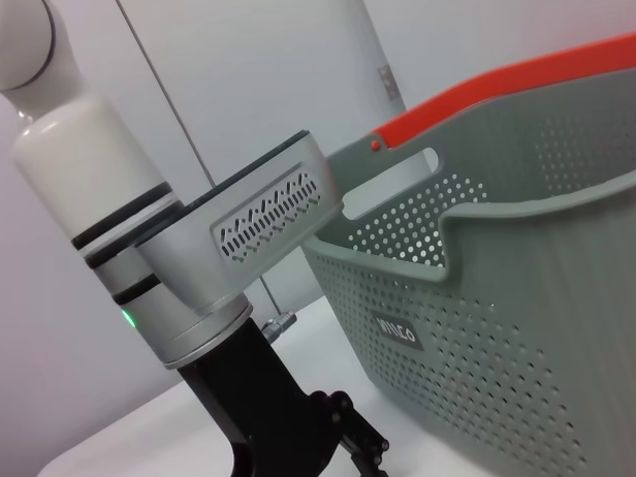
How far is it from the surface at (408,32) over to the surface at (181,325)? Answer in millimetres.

558mm

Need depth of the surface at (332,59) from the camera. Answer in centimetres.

80.2cm

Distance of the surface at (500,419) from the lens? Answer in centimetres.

33.5cm

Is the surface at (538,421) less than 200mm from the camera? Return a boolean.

false

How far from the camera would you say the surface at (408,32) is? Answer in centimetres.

75.7cm

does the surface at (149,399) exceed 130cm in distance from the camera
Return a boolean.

false

